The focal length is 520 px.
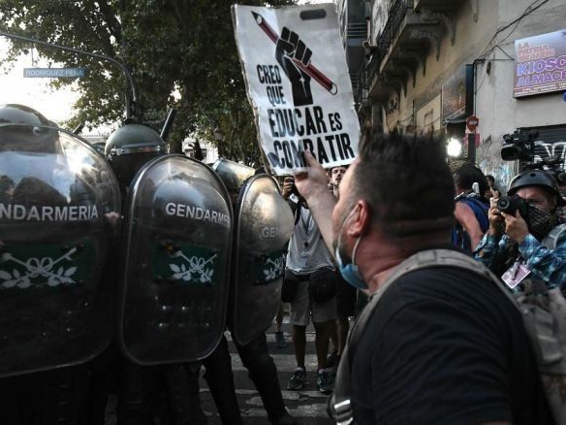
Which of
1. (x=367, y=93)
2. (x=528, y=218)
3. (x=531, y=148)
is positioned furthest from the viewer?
(x=367, y=93)

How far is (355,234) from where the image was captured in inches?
49.7

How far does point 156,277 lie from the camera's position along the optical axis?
232cm

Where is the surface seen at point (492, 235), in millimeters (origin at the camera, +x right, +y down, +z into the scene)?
(1278, 139, 3151)

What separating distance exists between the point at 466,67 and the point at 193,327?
1074 cm

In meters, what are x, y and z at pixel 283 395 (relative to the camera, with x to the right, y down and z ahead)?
(0.00, 1.59, 4.52)

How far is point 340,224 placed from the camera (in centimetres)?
131

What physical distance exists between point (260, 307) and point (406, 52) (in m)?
15.1

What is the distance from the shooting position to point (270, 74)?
2.90m

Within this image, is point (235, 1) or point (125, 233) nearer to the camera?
point (125, 233)

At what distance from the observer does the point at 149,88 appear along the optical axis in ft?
49.2

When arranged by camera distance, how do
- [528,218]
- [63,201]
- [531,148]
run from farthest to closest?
[531,148], [528,218], [63,201]

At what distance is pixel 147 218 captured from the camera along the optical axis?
2.31 m

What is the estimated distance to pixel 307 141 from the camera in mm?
2882

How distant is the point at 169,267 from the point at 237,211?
0.63 meters

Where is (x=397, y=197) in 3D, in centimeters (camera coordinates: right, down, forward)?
(26, -3, 119)

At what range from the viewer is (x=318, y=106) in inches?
117

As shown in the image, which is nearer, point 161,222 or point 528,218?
point 161,222

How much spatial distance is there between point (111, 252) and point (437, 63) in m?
14.2

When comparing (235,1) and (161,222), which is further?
(235,1)

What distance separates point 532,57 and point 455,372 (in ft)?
33.7

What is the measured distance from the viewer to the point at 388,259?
1222 millimetres

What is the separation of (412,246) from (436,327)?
29 cm
